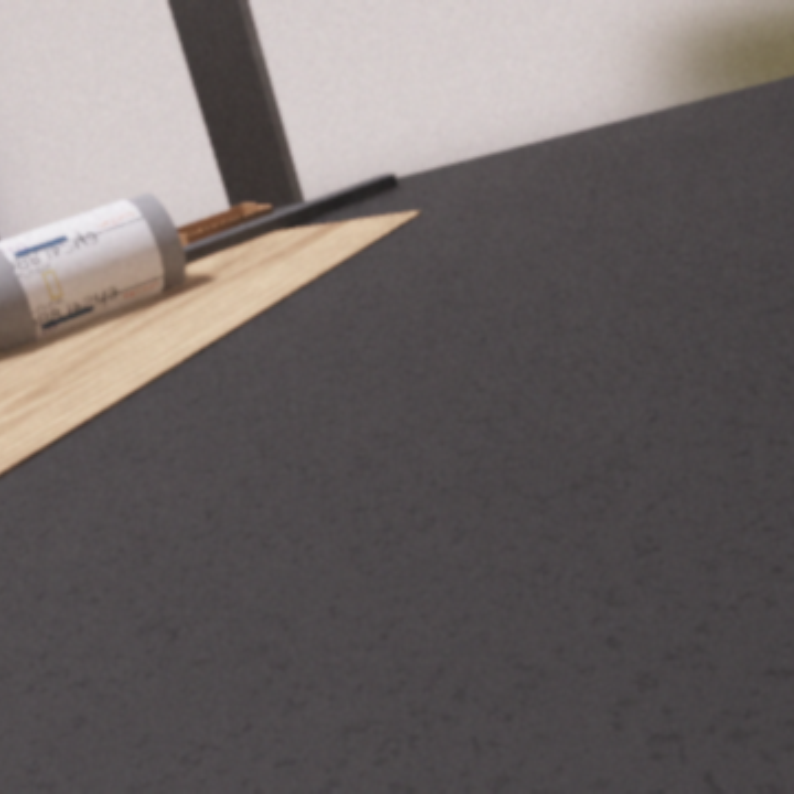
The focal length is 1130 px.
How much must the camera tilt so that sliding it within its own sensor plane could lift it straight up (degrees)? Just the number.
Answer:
19
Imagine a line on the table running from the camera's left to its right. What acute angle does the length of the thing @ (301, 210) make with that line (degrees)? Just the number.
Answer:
34
